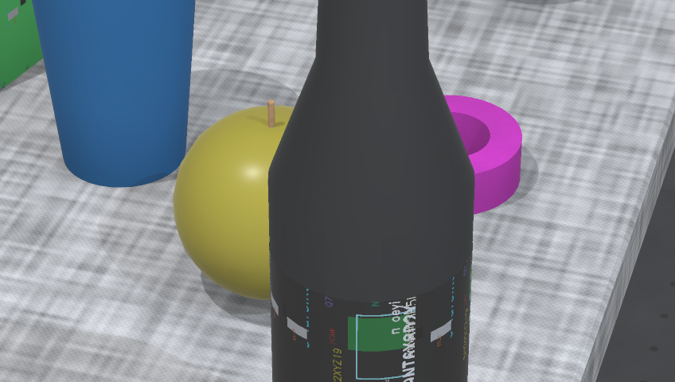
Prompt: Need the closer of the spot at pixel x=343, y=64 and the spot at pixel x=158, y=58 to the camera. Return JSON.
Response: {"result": "spot at pixel x=343, y=64"}

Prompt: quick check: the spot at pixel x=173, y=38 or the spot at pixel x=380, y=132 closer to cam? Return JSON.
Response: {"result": "spot at pixel x=380, y=132"}

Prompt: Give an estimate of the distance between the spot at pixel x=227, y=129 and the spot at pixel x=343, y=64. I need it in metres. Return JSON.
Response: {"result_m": 0.196}

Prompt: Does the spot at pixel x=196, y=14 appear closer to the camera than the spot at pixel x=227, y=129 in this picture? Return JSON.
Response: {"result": false}

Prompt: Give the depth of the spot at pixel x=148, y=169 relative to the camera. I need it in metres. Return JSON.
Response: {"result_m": 0.913}

